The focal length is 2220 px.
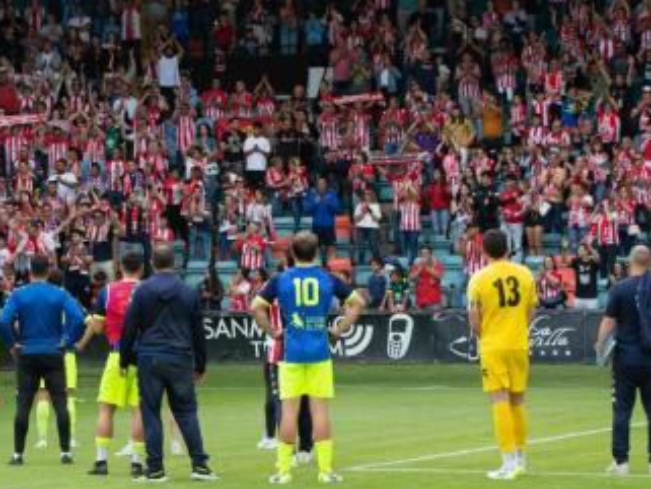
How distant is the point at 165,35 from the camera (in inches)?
2008

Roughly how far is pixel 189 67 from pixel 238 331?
1250 centimetres

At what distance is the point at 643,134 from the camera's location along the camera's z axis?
42788mm

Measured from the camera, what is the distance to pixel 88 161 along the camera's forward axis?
46.2m

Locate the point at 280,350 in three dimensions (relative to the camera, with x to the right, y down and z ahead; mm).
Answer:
(-410, 970, 20409)

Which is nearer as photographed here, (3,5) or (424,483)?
(424,483)

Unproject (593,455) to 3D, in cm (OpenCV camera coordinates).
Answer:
(257, 202, 2132)

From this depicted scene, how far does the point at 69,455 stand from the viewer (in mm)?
21427

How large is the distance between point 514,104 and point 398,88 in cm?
302

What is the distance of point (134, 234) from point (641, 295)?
24.9 m

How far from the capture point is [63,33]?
5170 centimetres

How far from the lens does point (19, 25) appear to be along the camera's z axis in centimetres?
5138

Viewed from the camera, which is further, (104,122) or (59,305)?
(104,122)

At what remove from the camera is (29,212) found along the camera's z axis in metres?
43.5

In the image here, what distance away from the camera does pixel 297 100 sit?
48029mm

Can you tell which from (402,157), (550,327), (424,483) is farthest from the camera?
(402,157)

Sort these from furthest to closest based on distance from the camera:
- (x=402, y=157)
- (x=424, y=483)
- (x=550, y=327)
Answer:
1. (x=402, y=157)
2. (x=550, y=327)
3. (x=424, y=483)

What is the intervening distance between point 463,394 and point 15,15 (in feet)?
75.0

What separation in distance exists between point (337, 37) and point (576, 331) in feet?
42.9

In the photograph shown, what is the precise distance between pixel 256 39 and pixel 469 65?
5924mm

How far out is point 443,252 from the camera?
143 feet

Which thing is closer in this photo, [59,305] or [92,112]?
[59,305]

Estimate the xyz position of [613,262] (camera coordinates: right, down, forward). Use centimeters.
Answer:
(527, 33, 4078)
